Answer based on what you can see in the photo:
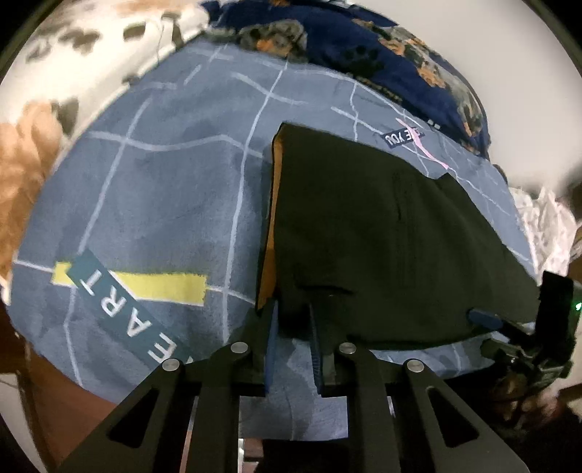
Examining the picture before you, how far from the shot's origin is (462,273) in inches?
8.34

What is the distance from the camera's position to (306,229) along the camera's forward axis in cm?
14.4

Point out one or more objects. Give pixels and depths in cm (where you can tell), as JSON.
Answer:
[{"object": "whole pants", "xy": [382, 247], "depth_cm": 16.5}, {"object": "blue grid-patterned bedspread", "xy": [156, 204], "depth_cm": 14.3}, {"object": "dark patterned blanket", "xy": [382, 62]}]

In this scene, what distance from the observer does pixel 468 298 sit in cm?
20.6

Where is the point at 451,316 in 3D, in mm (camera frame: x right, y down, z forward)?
(170, 75, 185)

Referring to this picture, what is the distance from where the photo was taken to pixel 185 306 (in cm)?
12.0

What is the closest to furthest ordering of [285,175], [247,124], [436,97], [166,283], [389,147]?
[166,283]
[285,175]
[247,124]
[389,147]
[436,97]

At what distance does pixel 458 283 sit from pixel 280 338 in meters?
0.213

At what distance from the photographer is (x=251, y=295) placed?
5.17 inches

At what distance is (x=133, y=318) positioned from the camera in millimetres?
113

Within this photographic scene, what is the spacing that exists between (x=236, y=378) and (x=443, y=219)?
25.0 cm

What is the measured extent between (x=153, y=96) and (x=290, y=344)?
287 millimetres

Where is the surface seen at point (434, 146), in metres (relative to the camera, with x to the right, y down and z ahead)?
(0.279, -0.194, 0.341)

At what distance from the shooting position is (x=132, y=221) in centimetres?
13.5

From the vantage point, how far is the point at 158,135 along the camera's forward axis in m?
0.163

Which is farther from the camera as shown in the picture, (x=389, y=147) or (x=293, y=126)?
(x=389, y=147)

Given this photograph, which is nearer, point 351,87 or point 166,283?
point 166,283

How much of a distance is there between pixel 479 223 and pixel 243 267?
377 millimetres
